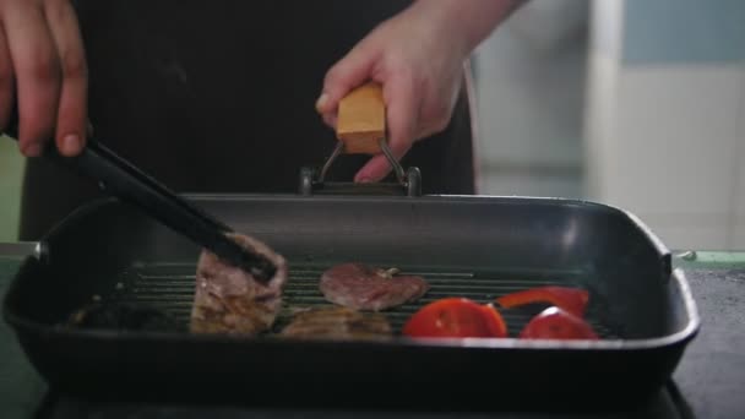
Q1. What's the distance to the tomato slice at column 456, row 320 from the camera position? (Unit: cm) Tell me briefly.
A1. 92.9 cm or so.

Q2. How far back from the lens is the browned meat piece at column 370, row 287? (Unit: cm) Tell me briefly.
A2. Maybe 101.3 cm.

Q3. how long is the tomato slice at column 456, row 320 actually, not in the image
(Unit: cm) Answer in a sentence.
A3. I'd put the tomato slice at column 456, row 320 at 6.5 cm.

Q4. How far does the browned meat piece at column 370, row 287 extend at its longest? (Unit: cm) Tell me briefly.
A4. 7.6 cm, roughly.

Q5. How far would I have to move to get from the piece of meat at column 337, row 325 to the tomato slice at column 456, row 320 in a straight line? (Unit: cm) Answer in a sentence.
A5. It's about 7.8 cm.

